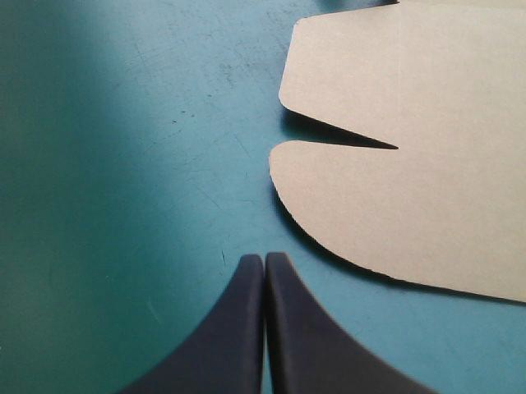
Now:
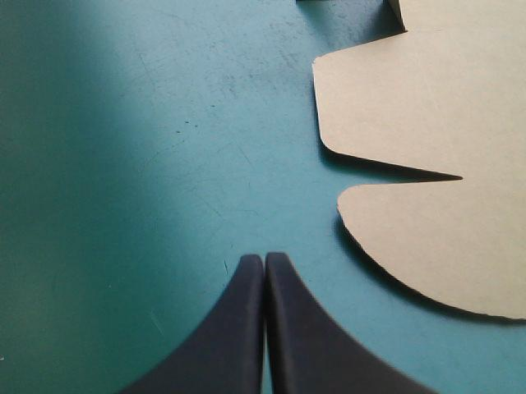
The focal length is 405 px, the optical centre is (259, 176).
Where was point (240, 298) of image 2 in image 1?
on the gripper
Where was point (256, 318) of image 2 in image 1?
on the gripper
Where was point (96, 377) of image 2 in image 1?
[94, 367]
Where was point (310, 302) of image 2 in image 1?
on the gripper
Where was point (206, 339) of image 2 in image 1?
on the gripper
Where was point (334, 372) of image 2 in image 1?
on the gripper
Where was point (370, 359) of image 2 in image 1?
on the gripper
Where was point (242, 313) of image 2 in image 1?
on the gripper
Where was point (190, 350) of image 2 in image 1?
on the gripper
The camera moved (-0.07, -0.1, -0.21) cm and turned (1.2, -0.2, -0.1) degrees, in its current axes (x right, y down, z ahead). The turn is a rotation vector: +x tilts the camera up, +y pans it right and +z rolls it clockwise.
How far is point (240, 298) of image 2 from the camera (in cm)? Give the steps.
Match in image 1: it moves with the camera, so can't triangulate
Depth ≈ 8.9 cm
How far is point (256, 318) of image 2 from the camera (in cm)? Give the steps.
Match in image 1: it moves with the camera, so can't triangulate
Depth ≈ 8.3 cm
